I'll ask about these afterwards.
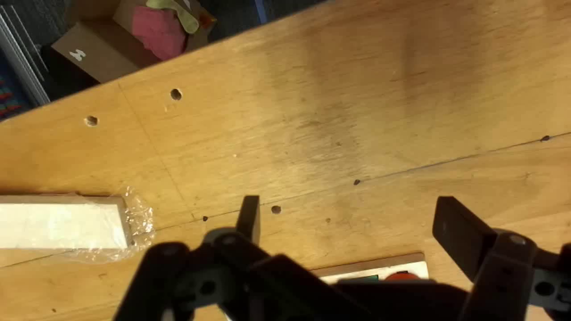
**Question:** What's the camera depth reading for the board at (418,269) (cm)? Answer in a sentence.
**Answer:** The camera depth at the board at (418,269) is 30.7 centimeters.

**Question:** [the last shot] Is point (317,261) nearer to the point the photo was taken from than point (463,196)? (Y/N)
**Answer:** N

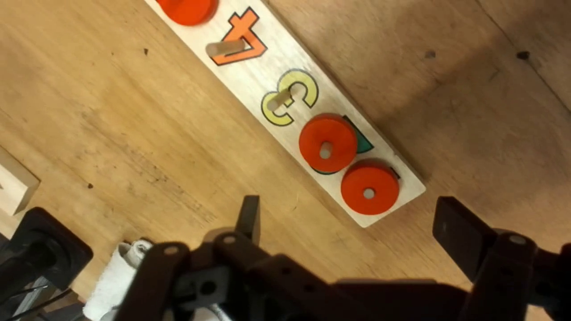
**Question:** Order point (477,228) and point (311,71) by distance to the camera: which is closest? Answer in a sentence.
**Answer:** Of the two, point (477,228) and point (311,71), the one nearest the camera is point (477,228).

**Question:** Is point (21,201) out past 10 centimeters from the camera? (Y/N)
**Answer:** Y

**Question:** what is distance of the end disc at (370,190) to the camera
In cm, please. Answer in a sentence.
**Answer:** Measured from the camera, the end disc at (370,190) is 20.8 centimeters away.

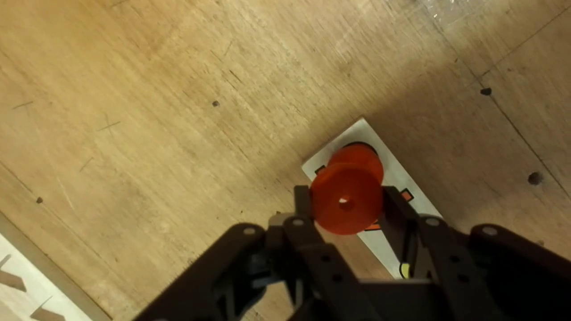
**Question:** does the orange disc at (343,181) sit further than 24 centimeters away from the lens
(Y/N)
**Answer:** N

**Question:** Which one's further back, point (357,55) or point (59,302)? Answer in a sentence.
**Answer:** Between point (357,55) and point (59,302), the one lying at greater depth is point (59,302).

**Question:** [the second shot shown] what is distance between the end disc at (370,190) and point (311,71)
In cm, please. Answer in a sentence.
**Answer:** Measured point to point, the end disc at (370,190) and point (311,71) are 8.4 centimeters apart.

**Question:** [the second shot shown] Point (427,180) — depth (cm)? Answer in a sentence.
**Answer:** The photo places point (427,180) at a depth of 22.2 centimeters.

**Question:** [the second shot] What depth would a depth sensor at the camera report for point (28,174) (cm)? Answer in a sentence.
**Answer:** The z-distance from the camera to point (28,174) is 30.6 centimeters.

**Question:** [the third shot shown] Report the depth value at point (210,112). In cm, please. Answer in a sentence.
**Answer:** The camera's distance to point (210,112) comes out to 23.3 centimeters.

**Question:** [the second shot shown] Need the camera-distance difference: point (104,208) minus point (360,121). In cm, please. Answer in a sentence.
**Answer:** The depth gap between point (360,121) and the farther point (104,208) is 9.6 centimeters.

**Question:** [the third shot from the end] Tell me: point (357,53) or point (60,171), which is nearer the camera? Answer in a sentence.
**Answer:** Comparing point (357,53) and point (60,171), the smaller distance from the camera belongs to point (357,53).

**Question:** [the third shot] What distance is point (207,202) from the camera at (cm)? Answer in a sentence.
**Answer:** Along the camera's viewing axis, point (207,202) is 25.2 centimeters out.

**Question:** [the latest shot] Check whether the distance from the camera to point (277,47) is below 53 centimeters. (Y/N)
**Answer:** Y

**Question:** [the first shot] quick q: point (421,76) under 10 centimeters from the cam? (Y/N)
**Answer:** N

